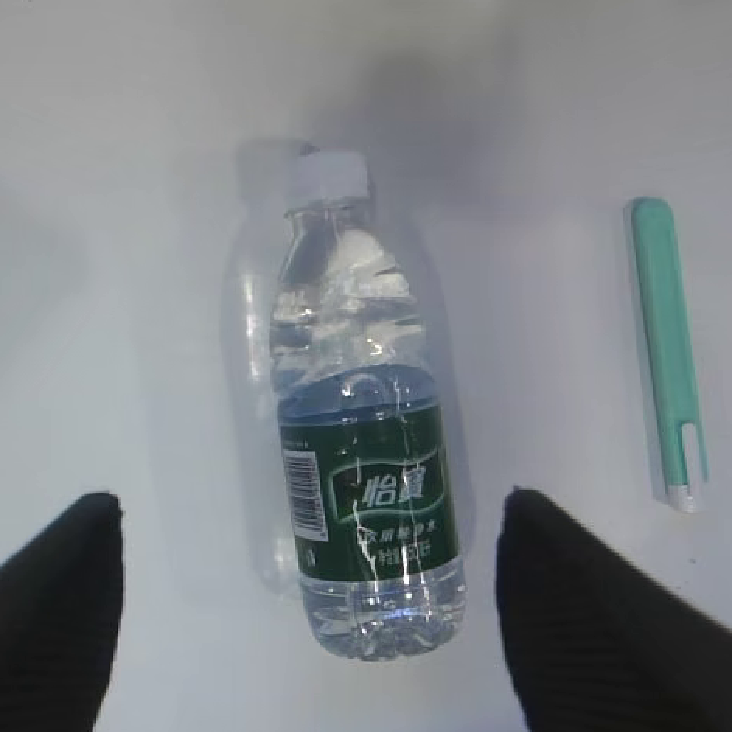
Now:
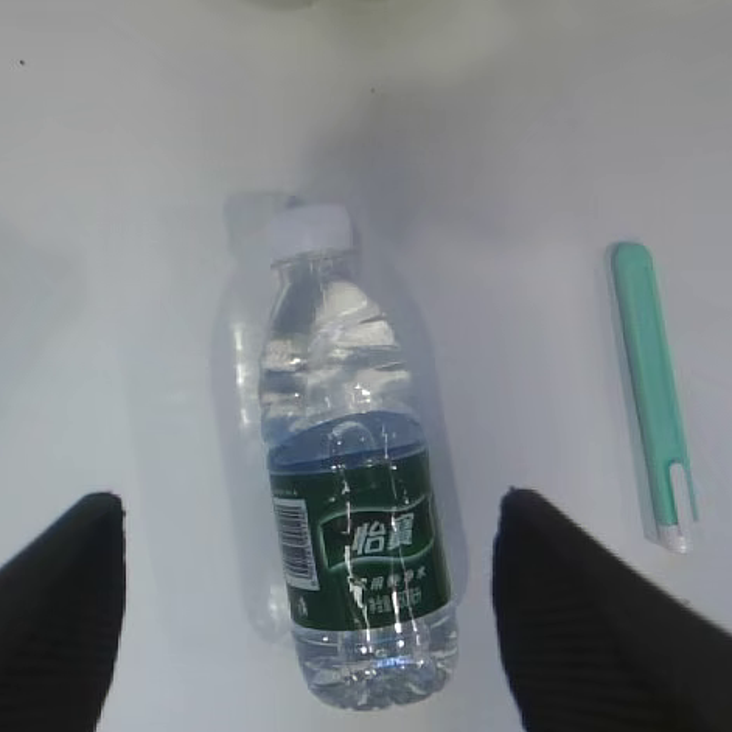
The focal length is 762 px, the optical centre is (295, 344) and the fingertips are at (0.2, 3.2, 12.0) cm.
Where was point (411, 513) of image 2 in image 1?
[422, 467]
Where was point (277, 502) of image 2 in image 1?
[287, 454]
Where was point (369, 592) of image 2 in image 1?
[378, 544]
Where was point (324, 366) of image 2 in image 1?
[334, 319]
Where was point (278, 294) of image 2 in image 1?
[291, 244]
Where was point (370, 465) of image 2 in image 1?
[382, 418]
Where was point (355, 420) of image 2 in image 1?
[367, 372]
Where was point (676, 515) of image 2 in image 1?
[687, 475]
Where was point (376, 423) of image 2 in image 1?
[389, 376]
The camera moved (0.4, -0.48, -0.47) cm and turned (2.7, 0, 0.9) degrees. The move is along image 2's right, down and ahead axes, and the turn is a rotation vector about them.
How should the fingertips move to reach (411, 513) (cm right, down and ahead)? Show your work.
Match in image 1: (422, 467)
Lens distortion: small
Without the rotation = (422, 467) rotated by (-2.7, 0, -0.9) degrees = (425, 502)
Shift in x = 425 - 411 = 14 px
Pixels from centre = 425 - 295 = 130 px
Depth = (focal length * move right - pixels from centre * move ahead) / shift = (762 * 0.4 - 130 * (-0.47)) / 14 = (304.8 - (-61.1)) / 14 = 365.9 / 14 = 26.1 cm
Right of the camera = (x - centre x) * depth / focal length = (411 - 295) * 26.1 / 762 = 4.0 cm
Down from the camera = (y - centre y) * depth / focal length = (513 - 344) * 26.1 / 762 = 5.8 cm
From the fingertips = (right, down, depth) - fingertips = (4.0, 5.8, 26.1) - (0.2, 3.2, 12.0) = (3.8, 2.6, 14.1) cm
Is that point where the fingertips would close? no
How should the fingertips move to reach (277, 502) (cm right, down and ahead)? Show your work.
Match in image 1: (287, 454)
Lens distortion: small, but the point shifts too little to triangulate reliably
Estimated depth ~ 27.4 cm
Right of the camera = (x - centre x) * depth / focal length = (277 - 295) * 27.4 / 762 = -0.6 cm
Down from the camera = (y - centre y) * depth / focal length = (502 - 344) * 27.4 / 762 = 5.7 cm
From the fingertips = (right, down, depth) - fingertips = (-0.6, 5.7, 27.4) - (0.2, 3.2, 12.0) = (-0.8, 2.5, 15.4) cm
Is that point where the fingertips would close? no
